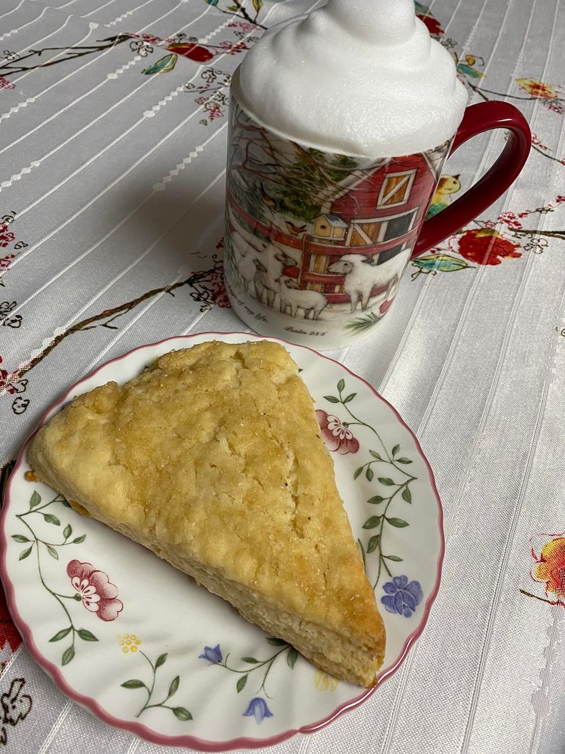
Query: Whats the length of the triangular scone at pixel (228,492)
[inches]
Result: 5.1
